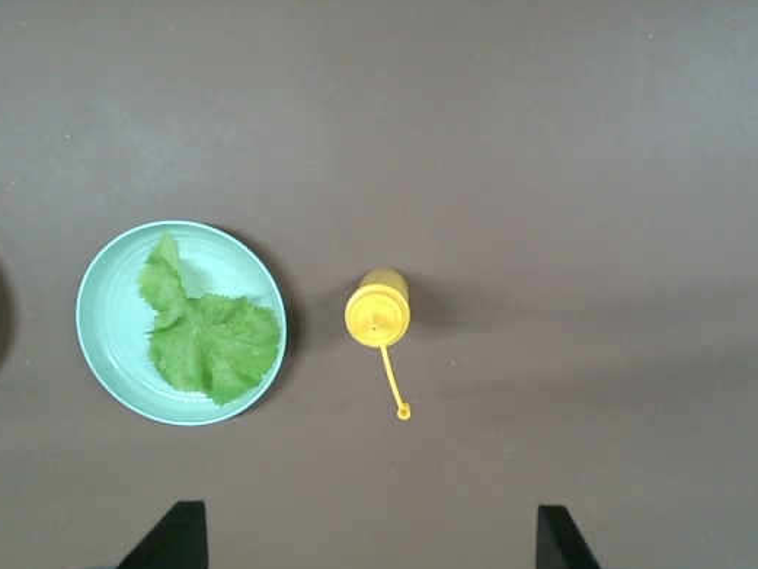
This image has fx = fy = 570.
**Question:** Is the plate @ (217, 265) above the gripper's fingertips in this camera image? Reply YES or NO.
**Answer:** YES

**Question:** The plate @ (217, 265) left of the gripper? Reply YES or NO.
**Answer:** YES

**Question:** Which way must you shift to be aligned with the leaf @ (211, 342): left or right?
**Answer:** left

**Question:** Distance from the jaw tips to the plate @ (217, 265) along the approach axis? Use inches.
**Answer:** 15.2 inches

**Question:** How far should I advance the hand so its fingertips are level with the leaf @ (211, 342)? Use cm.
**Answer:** 38.2 centimeters

